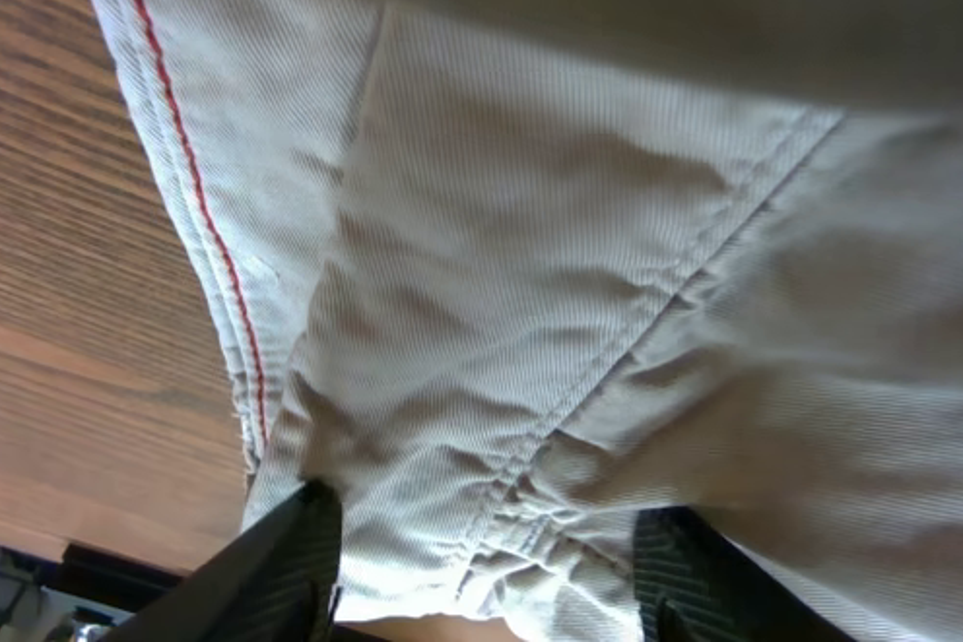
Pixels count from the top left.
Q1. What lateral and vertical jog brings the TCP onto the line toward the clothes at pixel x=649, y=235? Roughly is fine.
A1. 1 in right, 2 in up.

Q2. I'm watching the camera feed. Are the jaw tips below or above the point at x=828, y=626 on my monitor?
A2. Above.

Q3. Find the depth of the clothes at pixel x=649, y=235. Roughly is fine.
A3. 3 in.

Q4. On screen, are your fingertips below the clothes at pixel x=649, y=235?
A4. Yes.

